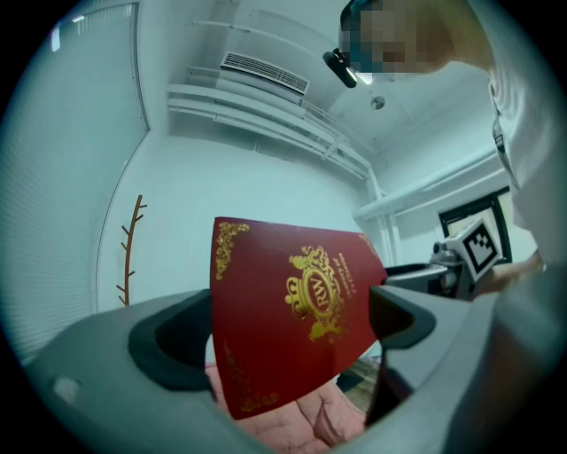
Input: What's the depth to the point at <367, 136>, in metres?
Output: 2.045 metres
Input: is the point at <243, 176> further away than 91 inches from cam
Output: no
